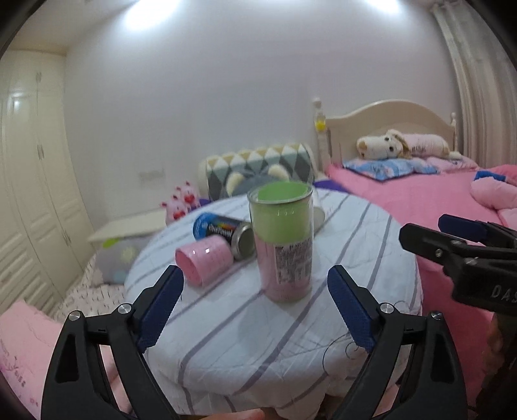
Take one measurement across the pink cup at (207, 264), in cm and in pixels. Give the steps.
True size ≈ 5.9 cm
Endpoints: (196, 241), (214, 279)
Size in pixels = √((214 - 196)² + (279 - 241)²) = 42 px
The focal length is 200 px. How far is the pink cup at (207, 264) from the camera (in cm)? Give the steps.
Distance from the camera = focal length × true size / size in pixels = 200 × 5.9 / 42 = 28.1 cm
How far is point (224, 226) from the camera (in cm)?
31.8
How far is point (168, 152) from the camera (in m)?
1.321
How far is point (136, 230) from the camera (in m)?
1.199
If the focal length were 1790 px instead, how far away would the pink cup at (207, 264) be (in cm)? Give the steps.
Distance from the camera = focal length × true size / size in pixels = 1790 × 5.9 / 42 = 251.5 cm
